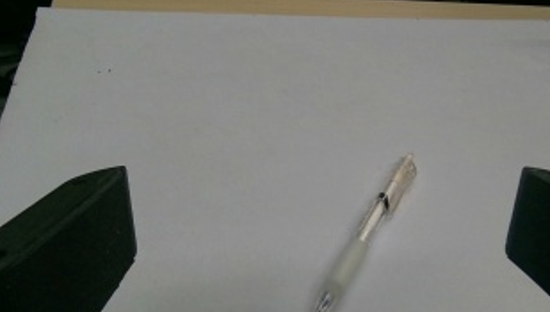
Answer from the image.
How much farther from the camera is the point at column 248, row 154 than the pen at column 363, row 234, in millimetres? roughly 44 millimetres
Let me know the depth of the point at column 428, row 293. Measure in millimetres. roughly 210 millimetres
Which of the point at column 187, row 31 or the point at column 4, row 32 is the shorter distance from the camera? the point at column 187, row 31
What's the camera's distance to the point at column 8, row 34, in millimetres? roughly 1371 millimetres
